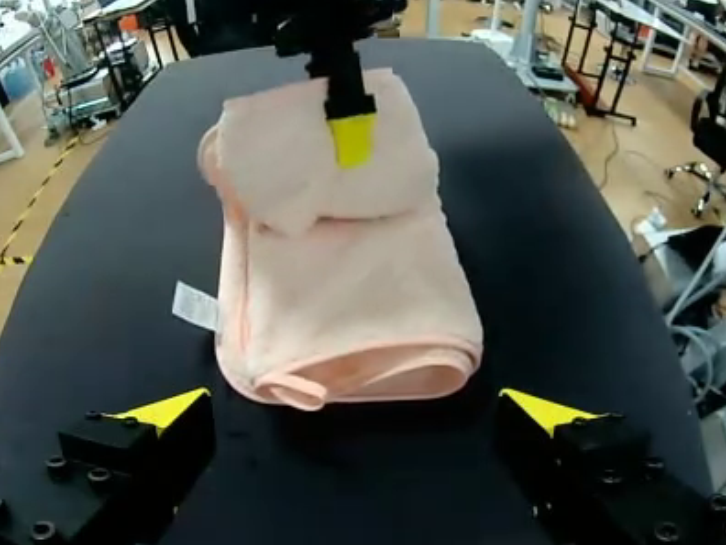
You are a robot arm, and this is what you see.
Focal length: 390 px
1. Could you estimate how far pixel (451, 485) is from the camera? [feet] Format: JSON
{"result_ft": 0.7}
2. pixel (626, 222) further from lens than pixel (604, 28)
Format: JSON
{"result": false}
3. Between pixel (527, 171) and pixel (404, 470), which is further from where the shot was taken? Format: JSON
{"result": "pixel (527, 171)"}
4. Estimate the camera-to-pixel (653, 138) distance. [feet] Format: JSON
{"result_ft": 5.8}
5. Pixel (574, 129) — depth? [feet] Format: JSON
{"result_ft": 5.8}
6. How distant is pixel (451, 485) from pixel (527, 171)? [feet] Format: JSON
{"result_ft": 1.1}
